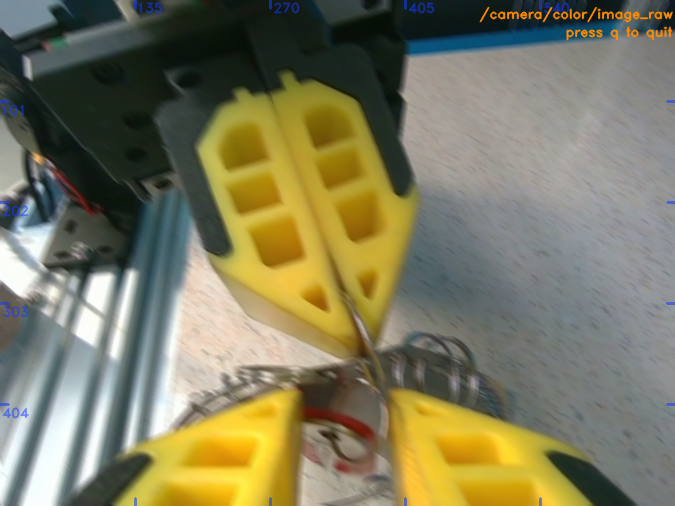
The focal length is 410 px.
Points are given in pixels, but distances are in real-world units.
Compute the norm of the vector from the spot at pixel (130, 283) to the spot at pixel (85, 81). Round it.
10 in.
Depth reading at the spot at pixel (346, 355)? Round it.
4 in.
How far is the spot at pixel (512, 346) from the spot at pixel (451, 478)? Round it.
10 in.
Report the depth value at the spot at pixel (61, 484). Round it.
9 in.
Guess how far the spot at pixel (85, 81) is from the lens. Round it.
4 in.
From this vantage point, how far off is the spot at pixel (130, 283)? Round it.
13 in.
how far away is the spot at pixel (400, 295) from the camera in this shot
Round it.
12 in.
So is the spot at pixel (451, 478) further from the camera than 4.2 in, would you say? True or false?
False.
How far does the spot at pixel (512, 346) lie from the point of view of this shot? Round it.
11 in.
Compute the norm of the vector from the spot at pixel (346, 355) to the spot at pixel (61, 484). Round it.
9 in.
